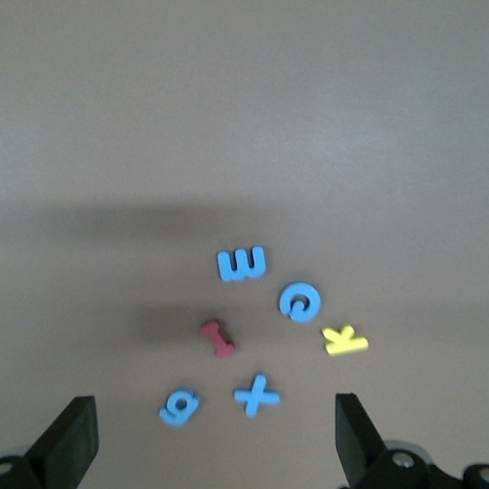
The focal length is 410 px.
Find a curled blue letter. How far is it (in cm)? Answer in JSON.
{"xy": [300, 312], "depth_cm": 32.3}
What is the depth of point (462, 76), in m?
0.292
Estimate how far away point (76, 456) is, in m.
0.129
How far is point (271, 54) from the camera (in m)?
0.296
